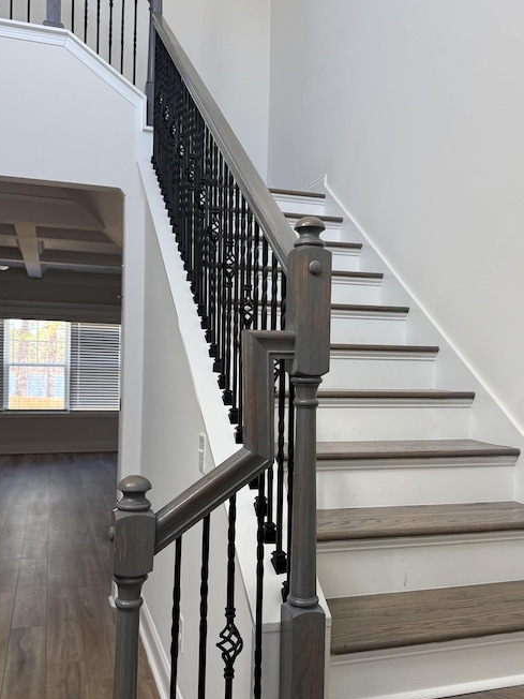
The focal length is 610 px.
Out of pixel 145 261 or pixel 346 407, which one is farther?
pixel 145 261

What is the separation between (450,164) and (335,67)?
178 centimetres

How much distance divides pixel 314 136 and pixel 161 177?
164 cm

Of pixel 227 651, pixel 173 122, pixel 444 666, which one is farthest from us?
pixel 173 122

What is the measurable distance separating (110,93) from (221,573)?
2860mm

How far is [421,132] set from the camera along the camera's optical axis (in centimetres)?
311

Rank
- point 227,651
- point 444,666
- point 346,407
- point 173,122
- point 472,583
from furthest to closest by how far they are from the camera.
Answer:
point 173,122 > point 346,407 > point 472,583 > point 444,666 > point 227,651

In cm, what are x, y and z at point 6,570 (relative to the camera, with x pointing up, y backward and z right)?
(-149, -406, -171)

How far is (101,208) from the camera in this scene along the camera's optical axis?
15.0 feet

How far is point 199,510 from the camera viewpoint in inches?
49.5

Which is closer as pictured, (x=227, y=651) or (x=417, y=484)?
(x=227, y=651)

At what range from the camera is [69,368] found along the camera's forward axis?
9.88 m

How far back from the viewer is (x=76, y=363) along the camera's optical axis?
992 cm

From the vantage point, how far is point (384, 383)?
2810mm

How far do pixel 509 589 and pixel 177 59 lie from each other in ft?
8.47

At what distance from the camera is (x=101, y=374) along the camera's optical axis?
1004 cm

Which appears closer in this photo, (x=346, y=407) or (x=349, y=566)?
(x=349, y=566)

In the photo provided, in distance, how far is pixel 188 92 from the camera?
8.89ft

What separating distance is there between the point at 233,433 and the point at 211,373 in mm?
332

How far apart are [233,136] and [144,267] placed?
4.95 ft

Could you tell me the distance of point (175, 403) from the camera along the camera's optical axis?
100 inches

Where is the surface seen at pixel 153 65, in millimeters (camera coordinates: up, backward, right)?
(1641, -3650, -628)

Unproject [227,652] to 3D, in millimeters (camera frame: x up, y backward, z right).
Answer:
(-667, -1321, -76)
